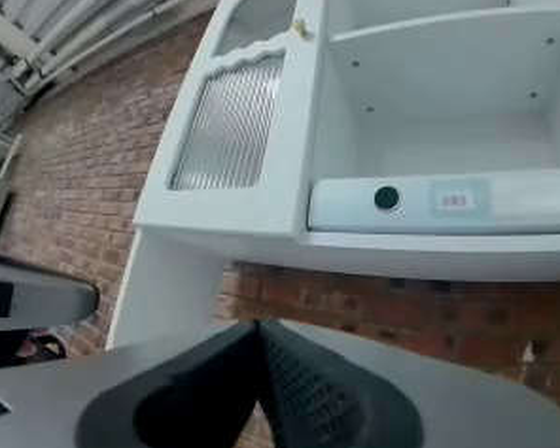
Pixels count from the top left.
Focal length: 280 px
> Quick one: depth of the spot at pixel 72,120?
Maybe 186.8 cm.
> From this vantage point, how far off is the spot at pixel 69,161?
Roughly 162.4 cm.
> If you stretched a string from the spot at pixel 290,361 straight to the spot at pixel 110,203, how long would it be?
My estimate is 136.0 cm.
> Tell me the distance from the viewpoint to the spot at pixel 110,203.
About 119.8 cm from the camera.
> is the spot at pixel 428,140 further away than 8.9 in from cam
yes
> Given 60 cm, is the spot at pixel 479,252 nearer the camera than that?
yes
